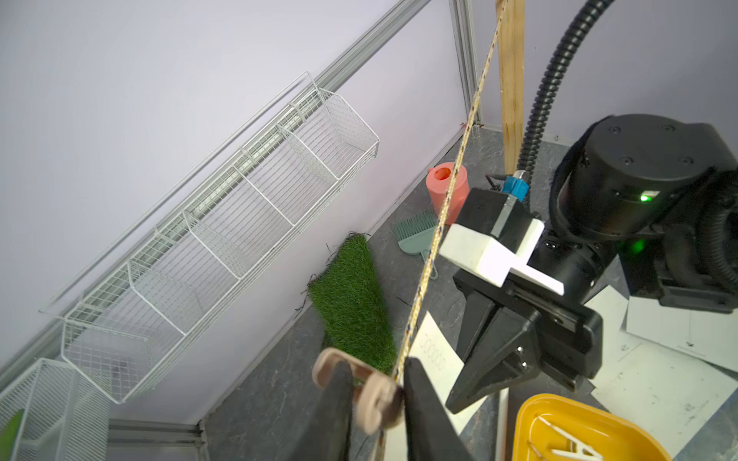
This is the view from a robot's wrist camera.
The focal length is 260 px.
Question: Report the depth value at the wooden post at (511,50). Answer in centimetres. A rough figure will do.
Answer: 31

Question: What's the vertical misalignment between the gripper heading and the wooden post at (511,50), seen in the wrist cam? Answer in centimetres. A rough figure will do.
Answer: up 12

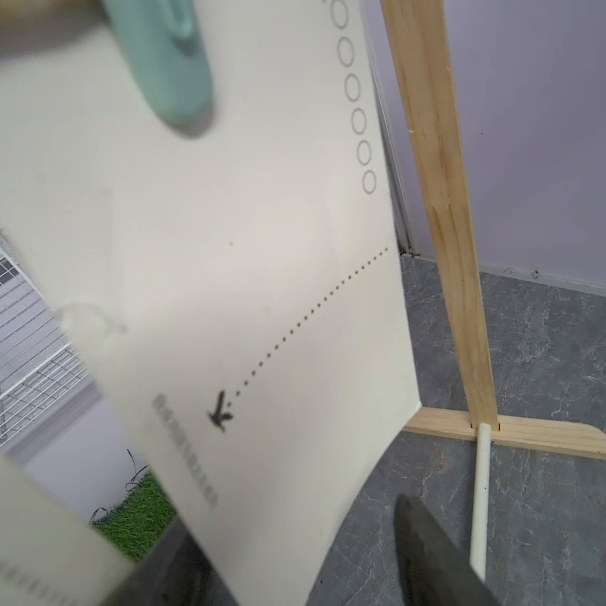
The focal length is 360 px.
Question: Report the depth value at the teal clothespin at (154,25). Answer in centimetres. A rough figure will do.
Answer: 6

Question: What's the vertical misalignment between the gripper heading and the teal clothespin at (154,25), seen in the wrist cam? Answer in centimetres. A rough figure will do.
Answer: up 10

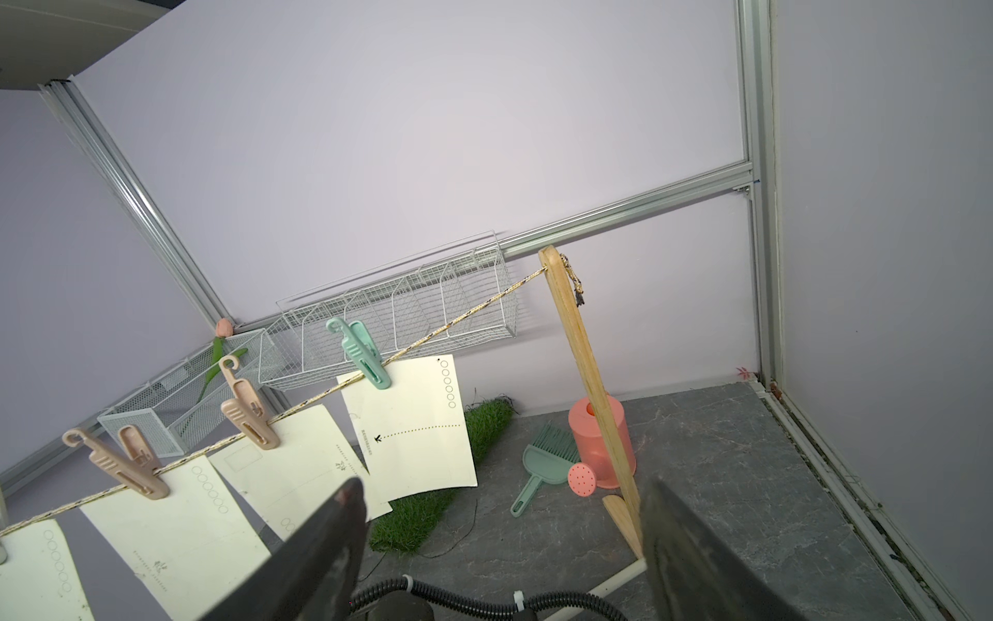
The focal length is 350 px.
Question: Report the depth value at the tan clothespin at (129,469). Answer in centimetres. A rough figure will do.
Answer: 25

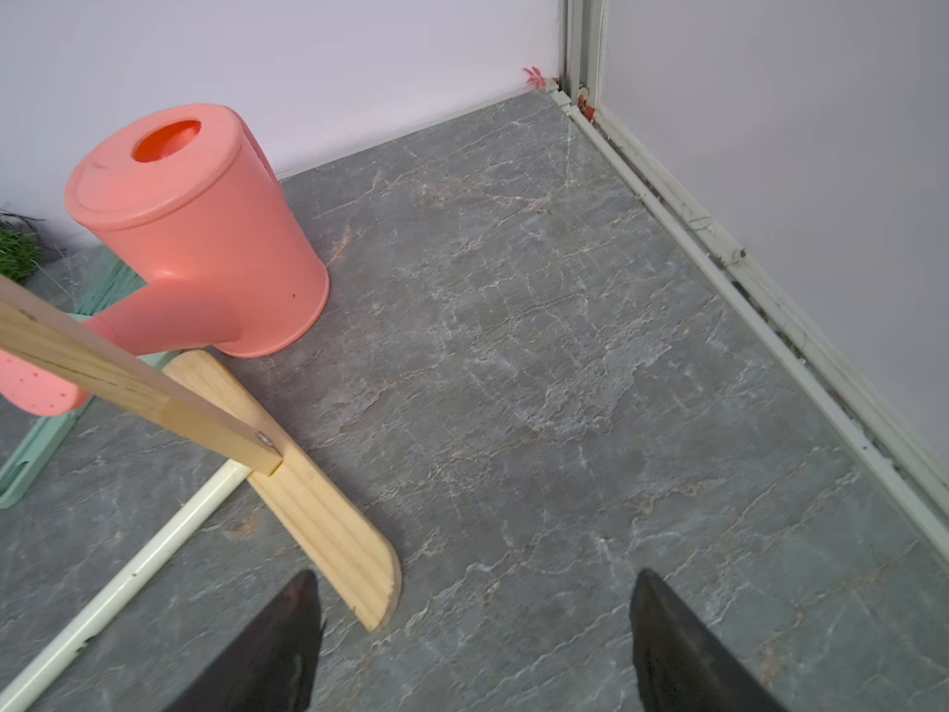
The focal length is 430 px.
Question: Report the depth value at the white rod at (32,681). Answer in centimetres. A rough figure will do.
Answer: 21

